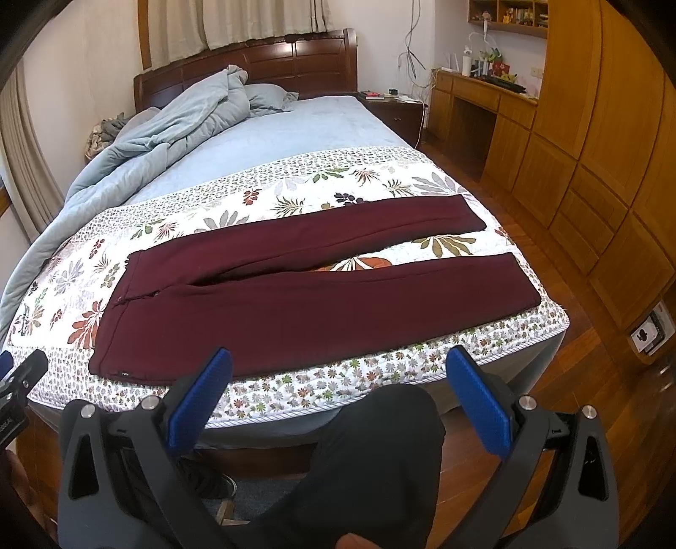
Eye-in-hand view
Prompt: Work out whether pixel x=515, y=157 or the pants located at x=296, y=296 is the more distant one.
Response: pixel x=515, y=157

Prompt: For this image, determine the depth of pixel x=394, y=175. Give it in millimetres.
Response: 703 mm

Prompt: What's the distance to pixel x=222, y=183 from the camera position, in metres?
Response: 0.777 m

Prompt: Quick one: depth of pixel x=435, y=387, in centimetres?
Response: 38.5 cm

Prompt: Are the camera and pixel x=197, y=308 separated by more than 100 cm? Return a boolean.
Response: false

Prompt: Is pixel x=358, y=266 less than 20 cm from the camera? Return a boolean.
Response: false

